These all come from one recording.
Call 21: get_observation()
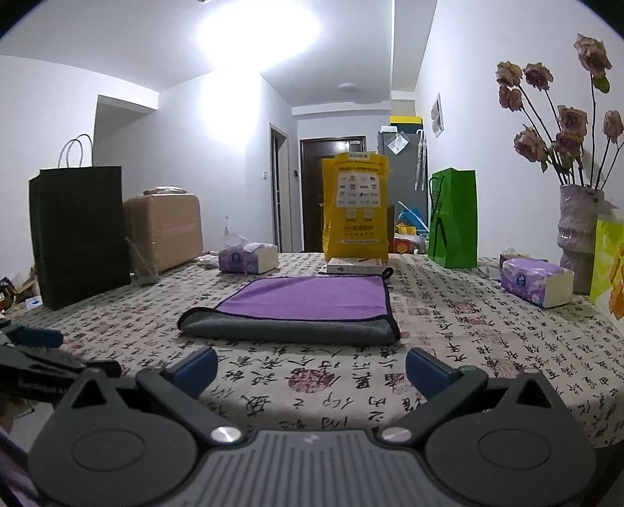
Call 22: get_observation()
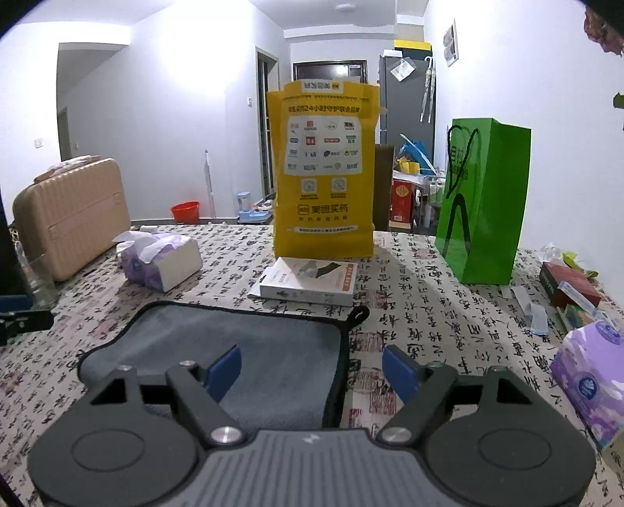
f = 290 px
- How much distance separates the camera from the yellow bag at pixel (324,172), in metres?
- Approximately 0.42 m.
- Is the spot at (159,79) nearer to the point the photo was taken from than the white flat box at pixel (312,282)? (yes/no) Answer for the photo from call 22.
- No.
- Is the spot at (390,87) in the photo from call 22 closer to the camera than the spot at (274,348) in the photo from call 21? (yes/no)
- No.
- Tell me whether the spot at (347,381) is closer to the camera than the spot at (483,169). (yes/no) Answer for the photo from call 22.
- Yes.
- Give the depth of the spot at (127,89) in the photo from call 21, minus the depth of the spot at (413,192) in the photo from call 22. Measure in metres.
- 0.63 m.
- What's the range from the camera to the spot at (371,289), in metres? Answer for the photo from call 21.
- Approximately 0.55 m.
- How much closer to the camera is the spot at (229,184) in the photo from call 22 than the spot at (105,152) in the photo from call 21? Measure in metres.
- 0.51 m.
